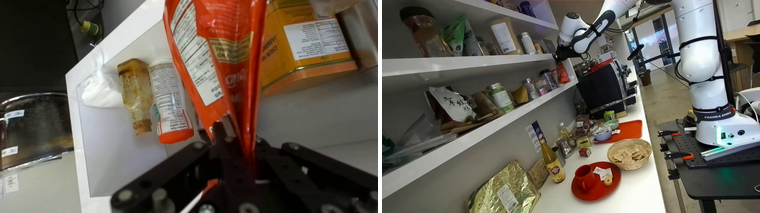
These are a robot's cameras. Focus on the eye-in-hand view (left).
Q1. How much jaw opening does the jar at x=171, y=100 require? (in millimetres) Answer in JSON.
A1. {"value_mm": 51}

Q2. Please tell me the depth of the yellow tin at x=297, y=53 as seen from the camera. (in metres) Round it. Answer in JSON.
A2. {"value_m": 0.25}

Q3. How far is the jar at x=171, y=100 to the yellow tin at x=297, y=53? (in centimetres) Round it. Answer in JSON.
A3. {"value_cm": 20}

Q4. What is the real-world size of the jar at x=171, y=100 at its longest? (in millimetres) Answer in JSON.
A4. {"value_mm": 144}

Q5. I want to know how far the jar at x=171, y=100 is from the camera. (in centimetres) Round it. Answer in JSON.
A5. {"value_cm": 36}

